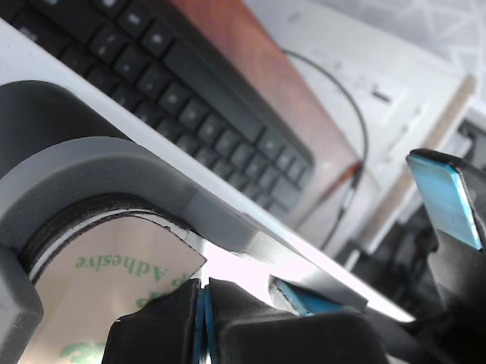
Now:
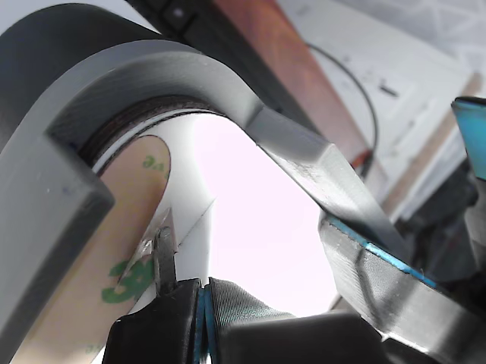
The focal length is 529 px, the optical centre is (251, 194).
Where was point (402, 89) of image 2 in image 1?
[395, 93]
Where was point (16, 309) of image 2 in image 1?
out of view
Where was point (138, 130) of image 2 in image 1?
[67, 237]
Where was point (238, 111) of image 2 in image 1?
[170, 199]
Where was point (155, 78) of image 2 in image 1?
[82, 182]
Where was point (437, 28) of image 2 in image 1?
[428, 31]
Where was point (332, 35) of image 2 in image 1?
[323, 42]
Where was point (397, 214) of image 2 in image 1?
[392, 219]
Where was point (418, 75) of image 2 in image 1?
[411, 79]
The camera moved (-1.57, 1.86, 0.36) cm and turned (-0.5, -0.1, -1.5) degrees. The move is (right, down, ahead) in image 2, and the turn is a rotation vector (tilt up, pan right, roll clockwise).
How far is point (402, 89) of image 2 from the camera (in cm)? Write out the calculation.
Same point in image 1: (395, 93)
Lens distortion: too large to triangulate
Estimated depth ≈ 199.0 cm
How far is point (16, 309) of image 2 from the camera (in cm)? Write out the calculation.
Same point in image 1: out of view, so can't triangulate
Estimated depth ≈ 7.4 cm
